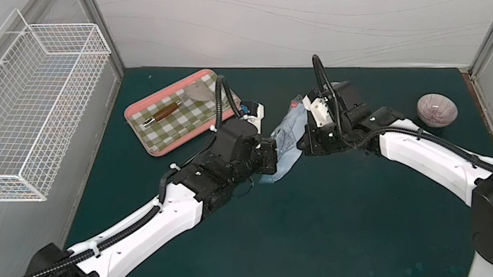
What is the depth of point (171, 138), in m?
1.054
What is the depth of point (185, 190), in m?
0.568
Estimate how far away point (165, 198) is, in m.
0.538
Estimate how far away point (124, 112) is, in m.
1.112
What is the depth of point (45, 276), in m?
0.418
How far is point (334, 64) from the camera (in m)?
1.245
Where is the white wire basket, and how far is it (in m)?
(37, 82), 0.770 m
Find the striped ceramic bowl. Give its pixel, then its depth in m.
(436, 110), 1.116 m
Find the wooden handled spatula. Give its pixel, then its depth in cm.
(198, 90), 115.7 cm
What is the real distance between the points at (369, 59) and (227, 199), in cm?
78.5
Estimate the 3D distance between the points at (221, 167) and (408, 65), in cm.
83.5
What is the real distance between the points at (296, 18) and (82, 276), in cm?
89.4
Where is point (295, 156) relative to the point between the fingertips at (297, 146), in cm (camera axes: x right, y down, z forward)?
-0.5, 2.4, -1.1
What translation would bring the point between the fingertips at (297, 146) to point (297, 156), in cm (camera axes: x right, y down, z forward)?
-0.1, 2.2, -2.4
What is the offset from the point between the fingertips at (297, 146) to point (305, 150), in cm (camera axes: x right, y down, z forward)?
1.4, -0.2, -9.5
